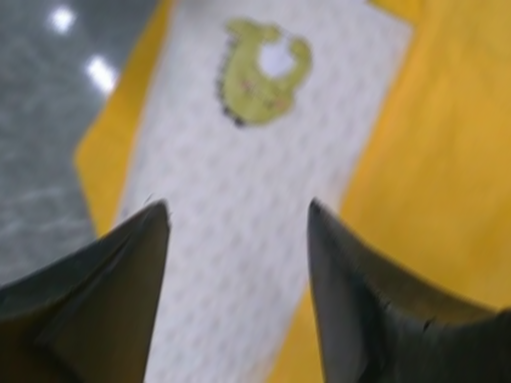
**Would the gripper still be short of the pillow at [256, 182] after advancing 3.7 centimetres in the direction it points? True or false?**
True

